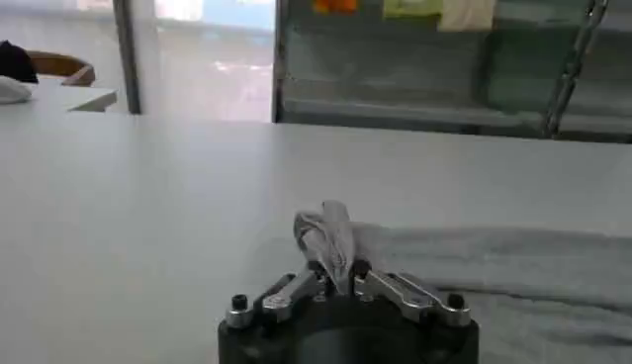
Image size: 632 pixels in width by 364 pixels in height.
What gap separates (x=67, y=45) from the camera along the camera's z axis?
5.028 feet

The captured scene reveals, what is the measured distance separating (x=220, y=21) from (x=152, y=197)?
145.5 cm

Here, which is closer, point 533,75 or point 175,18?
point 533,75

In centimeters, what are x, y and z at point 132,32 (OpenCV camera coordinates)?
(-85.7, -69.7, 152.0)

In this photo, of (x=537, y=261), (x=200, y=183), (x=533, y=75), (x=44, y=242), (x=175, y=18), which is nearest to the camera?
(x=44, y=242)

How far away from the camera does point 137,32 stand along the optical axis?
1523 mm

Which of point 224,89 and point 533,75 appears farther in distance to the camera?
point 224,89

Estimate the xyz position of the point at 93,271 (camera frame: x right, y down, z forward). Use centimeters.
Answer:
(-14.7, 5.9, 21.3)

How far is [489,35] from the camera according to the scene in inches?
56.74

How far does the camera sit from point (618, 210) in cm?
38.4

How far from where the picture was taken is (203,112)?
5.514ft

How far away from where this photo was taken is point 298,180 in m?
0.374

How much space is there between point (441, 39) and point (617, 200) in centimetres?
123.2

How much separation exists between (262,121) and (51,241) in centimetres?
151.7

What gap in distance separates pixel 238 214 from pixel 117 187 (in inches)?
5.09

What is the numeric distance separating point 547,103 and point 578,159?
0.717 m

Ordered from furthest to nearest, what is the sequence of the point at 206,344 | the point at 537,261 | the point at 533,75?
the point at 533,75 → the point at 537,261 → the point at 206,344

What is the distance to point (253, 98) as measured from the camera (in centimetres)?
166.1

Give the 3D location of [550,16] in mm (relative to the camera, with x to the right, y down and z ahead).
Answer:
(808, -571, 1120)

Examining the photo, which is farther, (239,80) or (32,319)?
(239,80)

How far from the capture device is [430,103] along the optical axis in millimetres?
1278

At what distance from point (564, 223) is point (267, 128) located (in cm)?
42.7

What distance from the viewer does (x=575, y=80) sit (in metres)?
1.083
